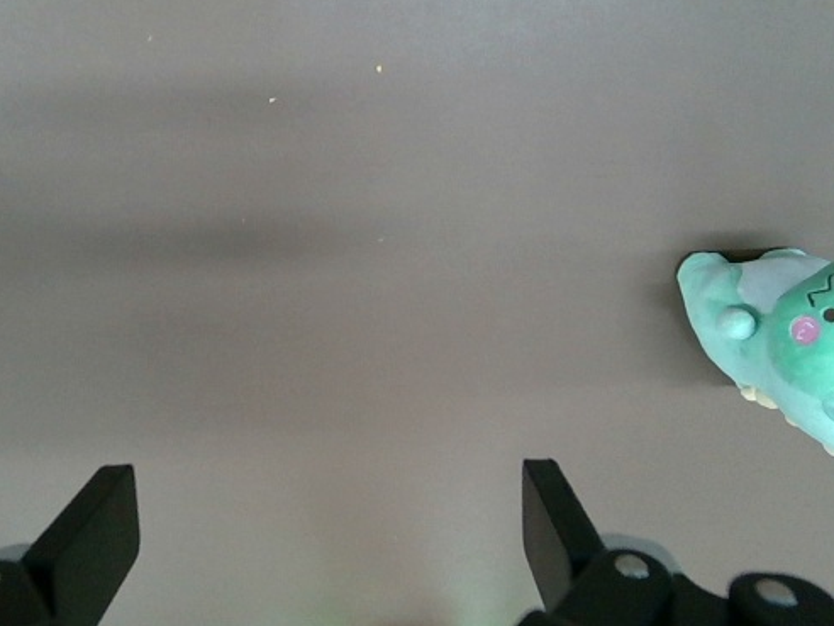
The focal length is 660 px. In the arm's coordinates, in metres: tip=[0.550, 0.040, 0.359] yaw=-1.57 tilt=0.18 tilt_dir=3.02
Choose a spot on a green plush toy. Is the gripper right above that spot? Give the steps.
Green plush toy: pixel (807, 333)
Where the gripper would land: (365, 177)
Gap right in the image ≈ 0.268 m
Gap up in the image ≈ -0.067 m
Image right, in the arm's axes = (cos(yaw), sin(yaw)) = (cos(-1.57), sin(-1.57)) = (0.001, -1.000)
Image up, in the arm's axes = (-sin(yaw), cos(yaw)) = (1.000, 0.001)
Move = gap right × image right + gap up × image up = 0.268 × (0.001, -1.000) + (-0.067) × (1.000, 0.001) = (-0.067, -0.268) m
Goal = tip + move = (0.550, 0.040) + (-0.067, -0.268) = (0.483, -0.228) m
Length of the move = √((-0.067)² + (-0.268)²) = 0.276 m
Lined up (within 0.02 m)? 0.276 ≥ 0.02, so no
